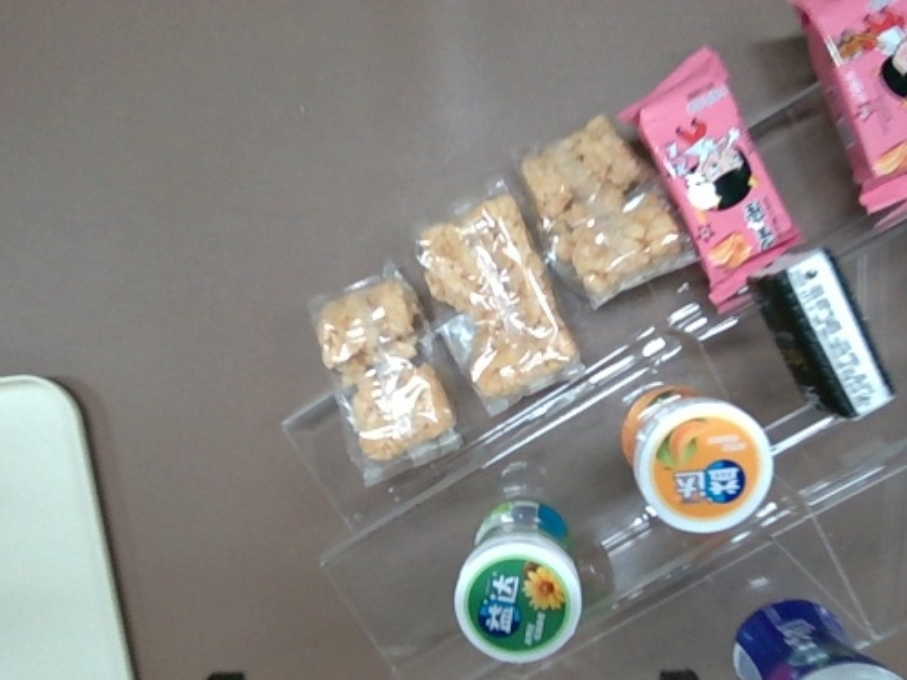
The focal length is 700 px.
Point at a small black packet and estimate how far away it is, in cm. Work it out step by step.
Position in the image: (813, 317)
Opposite edges: (784, 355), (861, 317)
Apparent span = √((861 - 784)² + (355 - 317)²) = 86 px
Real span ≈ 3.7 cm
Depth = focal length × real span / apparent span = 700 × 3.7 / 86 = 30.1 cm
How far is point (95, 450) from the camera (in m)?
0.485
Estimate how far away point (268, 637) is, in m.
0.497
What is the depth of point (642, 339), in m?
0.442
